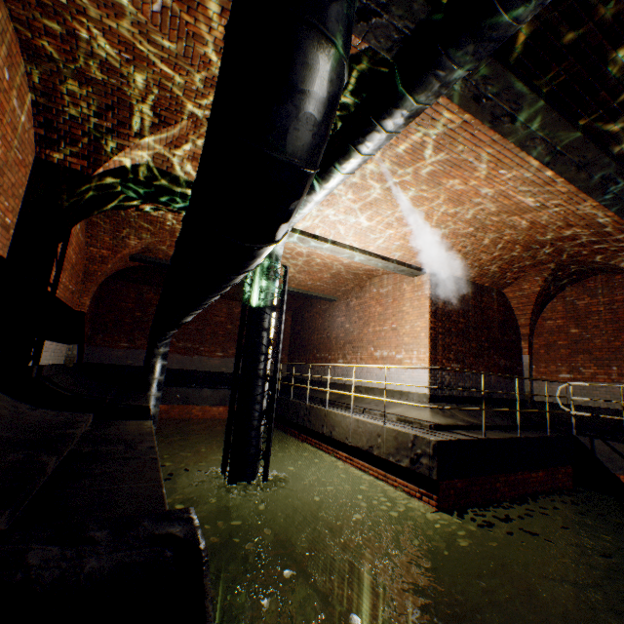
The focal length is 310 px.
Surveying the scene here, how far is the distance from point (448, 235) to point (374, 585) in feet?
26.6

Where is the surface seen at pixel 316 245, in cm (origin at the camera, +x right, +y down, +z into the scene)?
(11, -175, 817)

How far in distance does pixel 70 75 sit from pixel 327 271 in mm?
8521

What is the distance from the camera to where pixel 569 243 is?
7.87 meters

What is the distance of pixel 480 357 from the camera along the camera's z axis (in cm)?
1020

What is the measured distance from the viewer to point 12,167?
4.29 meters

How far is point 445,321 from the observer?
962 centimetres

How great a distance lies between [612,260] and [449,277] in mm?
4014

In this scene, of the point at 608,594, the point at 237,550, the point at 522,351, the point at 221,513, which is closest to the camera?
the point at 237,550

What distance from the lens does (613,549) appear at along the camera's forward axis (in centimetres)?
705

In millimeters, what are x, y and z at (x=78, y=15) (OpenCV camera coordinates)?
(-2628, -3342, 3512)

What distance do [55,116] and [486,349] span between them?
12.0 meters

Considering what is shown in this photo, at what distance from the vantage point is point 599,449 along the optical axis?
749cm

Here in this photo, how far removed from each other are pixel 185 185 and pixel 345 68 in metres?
5.60

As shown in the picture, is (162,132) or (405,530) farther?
(405,530)

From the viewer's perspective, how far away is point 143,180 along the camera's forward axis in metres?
6.12

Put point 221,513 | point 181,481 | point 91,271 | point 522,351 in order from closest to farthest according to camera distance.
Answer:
point 221,513
point 91,271
point 522,351
point 181,481

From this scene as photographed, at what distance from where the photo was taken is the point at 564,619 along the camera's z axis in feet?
22.4

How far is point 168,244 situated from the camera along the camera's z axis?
9.95m

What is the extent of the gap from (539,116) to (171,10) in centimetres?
437

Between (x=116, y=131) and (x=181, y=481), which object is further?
(x=181, y=481)

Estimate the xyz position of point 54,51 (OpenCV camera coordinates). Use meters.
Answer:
(-3.30, -3.34, 3.99)

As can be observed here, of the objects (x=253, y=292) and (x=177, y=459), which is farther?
(x=177, y=459)
